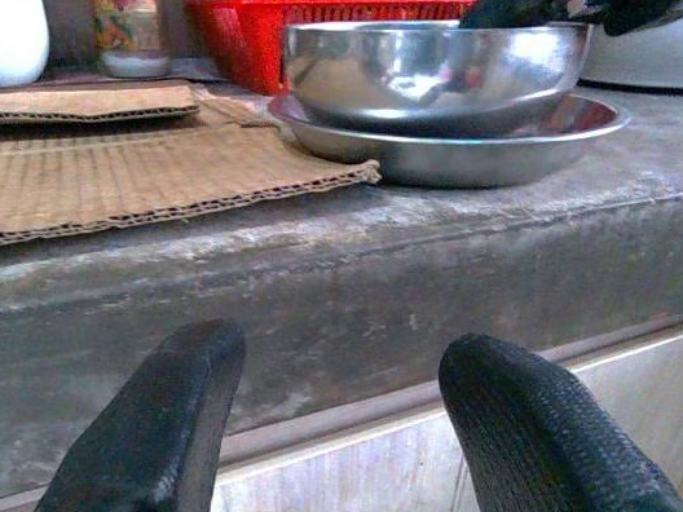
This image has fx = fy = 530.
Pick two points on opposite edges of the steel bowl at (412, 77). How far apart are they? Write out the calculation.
Physical size ≈ 12.8 cm
Edges: (286, 74), (575, 81)
Apparent size = √((575 - 286)² + (81 - 74)²) = 289 px
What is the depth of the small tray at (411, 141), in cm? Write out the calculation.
Physical size ≈ 12.9 cm
Edges: (300, 141), (593, 141)
Apparent size = 593 - 300 = 293 px
Distance from the camera = focal length · physical size / apparent size = 530 · 12.9 / 293 = 23.3 cm
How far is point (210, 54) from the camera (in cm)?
60.7
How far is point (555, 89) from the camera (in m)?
0.220
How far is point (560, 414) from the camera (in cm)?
6.8
